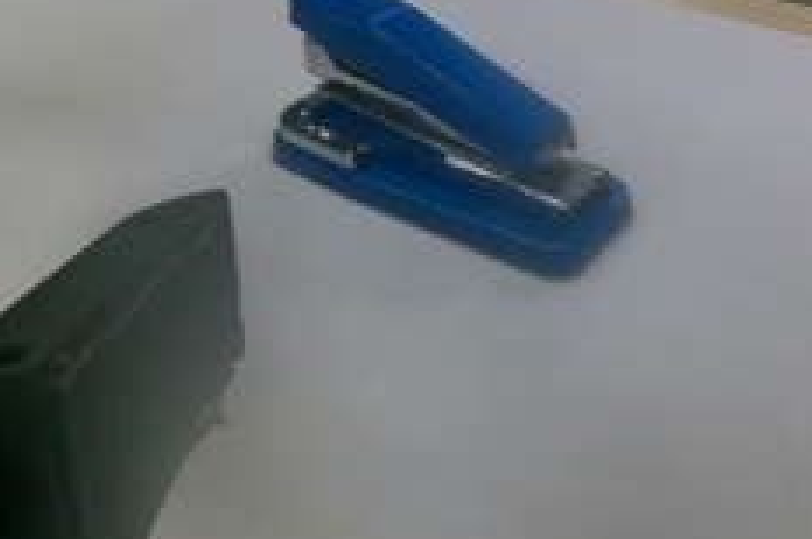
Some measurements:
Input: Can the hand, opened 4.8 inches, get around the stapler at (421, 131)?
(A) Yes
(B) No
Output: A
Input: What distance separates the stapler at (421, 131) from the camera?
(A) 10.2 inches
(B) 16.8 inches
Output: A
